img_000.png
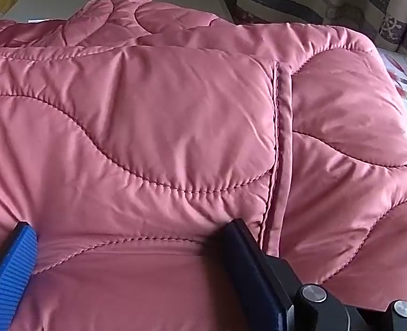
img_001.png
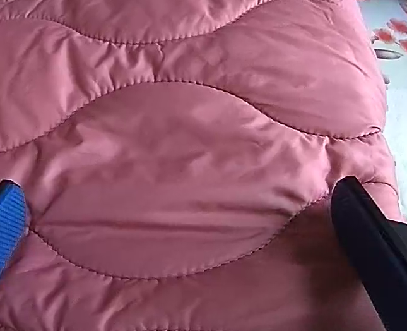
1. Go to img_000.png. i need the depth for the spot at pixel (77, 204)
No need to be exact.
The spot at pixel (77, 204) lies at roughly 4 in from the camera.
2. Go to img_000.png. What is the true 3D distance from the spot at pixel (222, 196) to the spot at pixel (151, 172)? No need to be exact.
distance from the spot at pixel (222, 196) to the spot at pixel (151, 172) is roughly 1 in
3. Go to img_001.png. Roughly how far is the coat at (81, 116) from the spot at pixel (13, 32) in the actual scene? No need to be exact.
A string stretched from the coat at (81, 116) to the spot at pixel (13, 32) would measure 2 in.
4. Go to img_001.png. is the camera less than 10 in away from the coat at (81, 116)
yes
